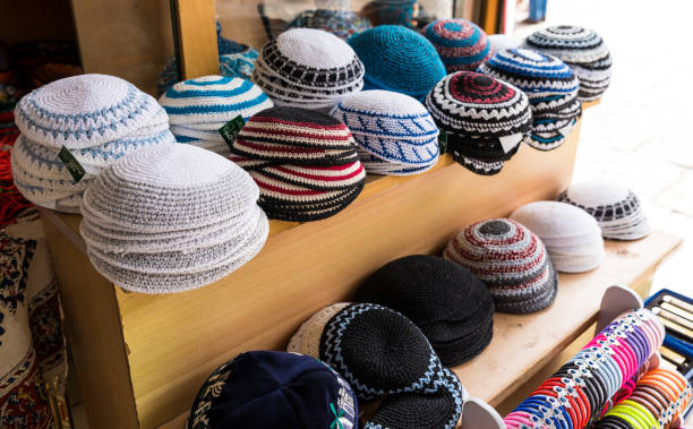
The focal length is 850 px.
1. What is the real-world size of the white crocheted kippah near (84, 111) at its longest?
150 mm.
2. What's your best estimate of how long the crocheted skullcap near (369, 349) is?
175 mm.
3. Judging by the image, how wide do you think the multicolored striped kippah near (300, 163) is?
146 mm.
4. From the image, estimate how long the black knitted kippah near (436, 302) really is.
176 mm.
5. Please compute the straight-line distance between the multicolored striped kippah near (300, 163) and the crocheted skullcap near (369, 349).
252 mm.
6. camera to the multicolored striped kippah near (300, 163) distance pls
927 mm.
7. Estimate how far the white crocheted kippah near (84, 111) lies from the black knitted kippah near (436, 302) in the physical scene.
517 mm.
